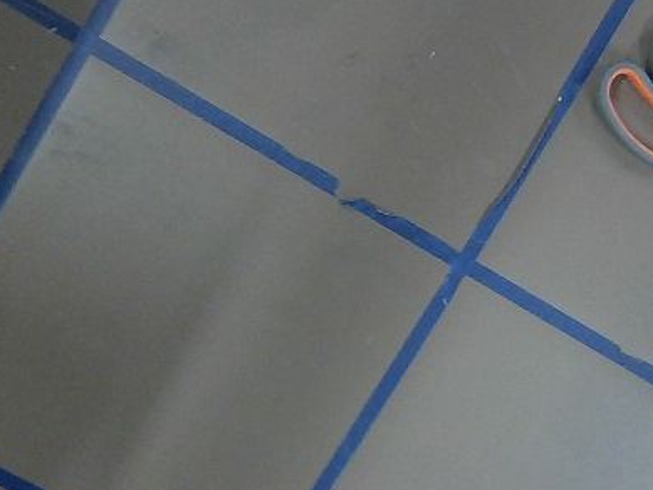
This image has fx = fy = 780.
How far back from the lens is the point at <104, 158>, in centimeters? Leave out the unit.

43.6

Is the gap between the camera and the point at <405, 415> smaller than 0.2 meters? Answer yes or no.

No

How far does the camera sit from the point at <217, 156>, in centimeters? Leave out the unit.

43.4

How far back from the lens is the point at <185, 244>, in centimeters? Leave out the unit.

44.2

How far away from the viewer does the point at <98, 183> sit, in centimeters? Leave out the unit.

43.8

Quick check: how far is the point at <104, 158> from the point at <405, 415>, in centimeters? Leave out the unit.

22.2

